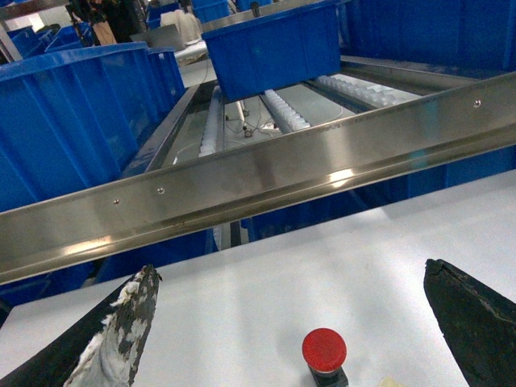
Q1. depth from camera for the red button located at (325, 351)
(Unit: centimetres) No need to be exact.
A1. Depth: 28 centimetres.

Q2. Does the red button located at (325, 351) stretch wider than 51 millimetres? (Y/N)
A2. N

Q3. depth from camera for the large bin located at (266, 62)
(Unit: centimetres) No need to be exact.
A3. I'd say 83 centimetres.

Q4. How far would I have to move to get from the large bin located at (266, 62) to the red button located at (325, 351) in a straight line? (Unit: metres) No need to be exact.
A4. It comes to 0.73 metres.

